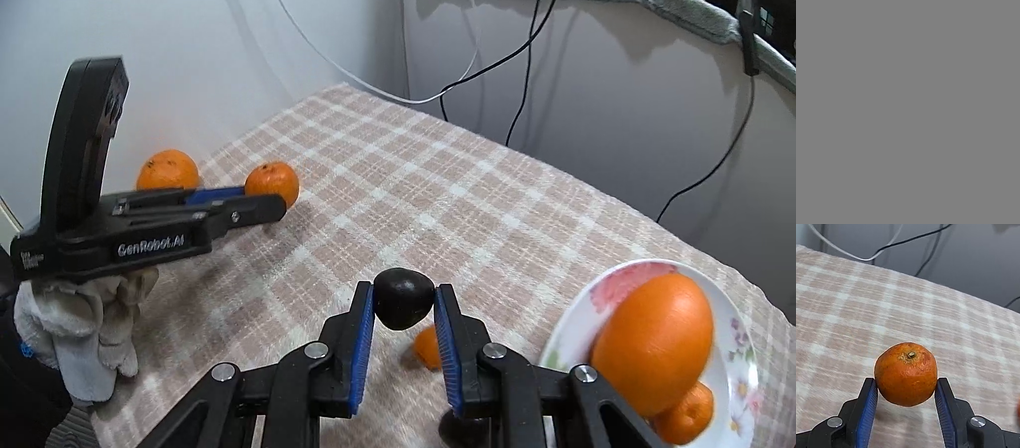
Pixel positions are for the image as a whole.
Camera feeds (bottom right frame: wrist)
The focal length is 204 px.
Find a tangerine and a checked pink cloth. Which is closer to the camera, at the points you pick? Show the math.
Tangerine: at (905, 374), depth ≈ 10.8 cm
Checked pink cloth: at (831, 310), depth ≈ 19.7 cm
Comparison: 10.8 < 19.7
Answer: tangerine
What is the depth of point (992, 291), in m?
0.475
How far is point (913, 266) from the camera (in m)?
0.447
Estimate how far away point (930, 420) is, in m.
0.150
